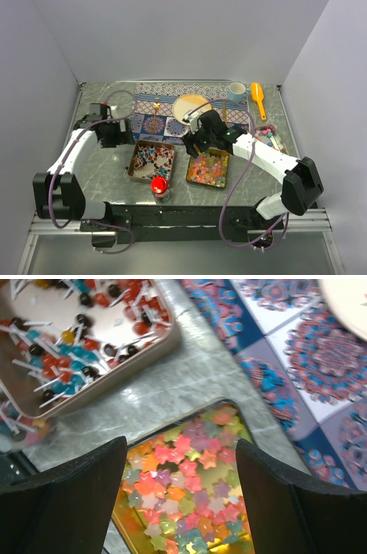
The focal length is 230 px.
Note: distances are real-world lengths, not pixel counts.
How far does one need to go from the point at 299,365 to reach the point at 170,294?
166 mm

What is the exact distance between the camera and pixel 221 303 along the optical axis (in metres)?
0.24

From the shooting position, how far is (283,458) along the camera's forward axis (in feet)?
0.88

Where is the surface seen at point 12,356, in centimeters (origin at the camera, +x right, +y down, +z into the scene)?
(-20.3, -6.9, 25.8)

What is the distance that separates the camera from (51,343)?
266 mm

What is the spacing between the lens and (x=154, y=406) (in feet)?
0.90

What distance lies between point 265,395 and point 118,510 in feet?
0.69

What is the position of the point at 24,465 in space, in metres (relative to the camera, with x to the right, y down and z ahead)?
(-0.219, 0.068, 0.299)

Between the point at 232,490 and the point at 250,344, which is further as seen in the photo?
the point at 232,490

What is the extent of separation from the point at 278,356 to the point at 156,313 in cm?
14.3

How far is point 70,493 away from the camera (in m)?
0.08

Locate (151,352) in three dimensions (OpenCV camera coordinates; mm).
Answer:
(-37, -65, 231)

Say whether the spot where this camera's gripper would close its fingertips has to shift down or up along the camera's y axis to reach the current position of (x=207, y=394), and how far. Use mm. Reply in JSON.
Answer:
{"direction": "up", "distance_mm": 43}

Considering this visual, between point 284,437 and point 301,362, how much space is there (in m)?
0.09

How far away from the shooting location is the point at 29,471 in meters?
0.30

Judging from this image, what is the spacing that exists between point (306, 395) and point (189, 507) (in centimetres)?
19.0

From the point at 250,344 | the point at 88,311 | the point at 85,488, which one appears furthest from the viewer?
the point at 88,311

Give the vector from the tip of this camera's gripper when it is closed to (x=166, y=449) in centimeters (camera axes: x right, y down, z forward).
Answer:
(-2.0, 2.2, 12.1)

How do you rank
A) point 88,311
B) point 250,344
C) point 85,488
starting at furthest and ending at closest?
point 88,311 > point 250,344 > point 85,488

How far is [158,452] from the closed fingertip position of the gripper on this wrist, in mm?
129

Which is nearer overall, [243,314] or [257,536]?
[257,536]

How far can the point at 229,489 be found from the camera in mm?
270

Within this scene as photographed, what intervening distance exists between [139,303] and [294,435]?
224mm

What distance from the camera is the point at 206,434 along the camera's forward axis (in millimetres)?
261

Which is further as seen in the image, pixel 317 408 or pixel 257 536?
pixel 317 408

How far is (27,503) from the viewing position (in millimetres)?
60

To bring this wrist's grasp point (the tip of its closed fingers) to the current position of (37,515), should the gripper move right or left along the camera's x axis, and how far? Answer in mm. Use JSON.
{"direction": "left", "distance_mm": 38}
